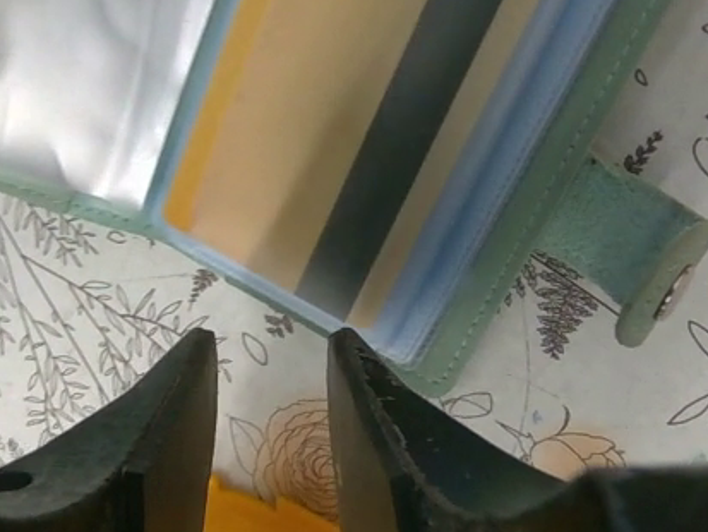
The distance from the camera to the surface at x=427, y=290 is 0.16 m.
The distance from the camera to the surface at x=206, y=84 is 0.16 m.
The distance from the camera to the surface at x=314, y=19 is 0.15 m.
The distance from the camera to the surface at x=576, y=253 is 0.15 m.
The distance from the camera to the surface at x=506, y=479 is 0.08 m.
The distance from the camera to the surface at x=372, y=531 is 0.08 m.
